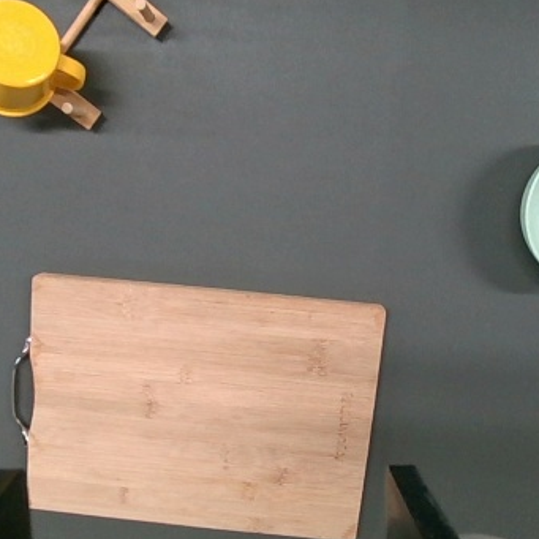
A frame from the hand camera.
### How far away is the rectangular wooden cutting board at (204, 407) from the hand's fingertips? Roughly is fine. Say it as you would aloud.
forty-three centimetres

